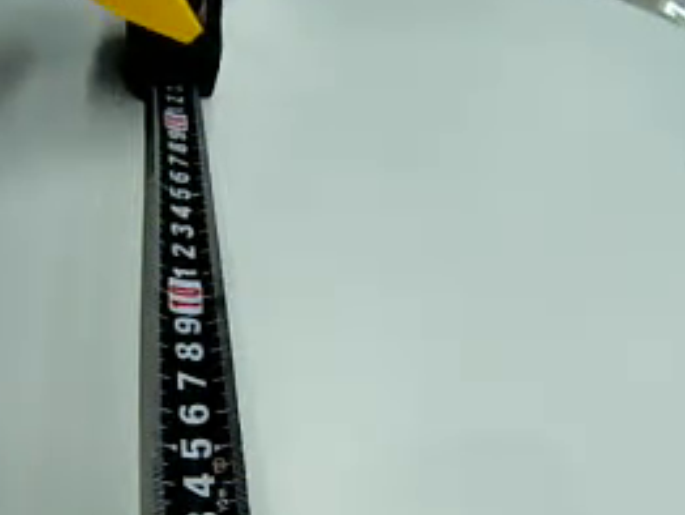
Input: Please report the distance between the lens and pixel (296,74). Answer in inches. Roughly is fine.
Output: Looks like 11 inches.
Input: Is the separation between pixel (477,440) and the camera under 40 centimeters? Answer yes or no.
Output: yes
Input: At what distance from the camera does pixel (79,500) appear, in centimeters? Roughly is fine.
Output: Roughly 12 centimeters from the viewpoint.
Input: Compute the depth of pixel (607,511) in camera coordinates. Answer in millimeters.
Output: It's roughly 156 millimeters from the lens.
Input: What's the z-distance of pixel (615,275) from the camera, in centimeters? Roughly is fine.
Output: 23 centimeters, roughly.
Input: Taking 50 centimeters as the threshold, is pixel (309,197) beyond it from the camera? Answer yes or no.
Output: no
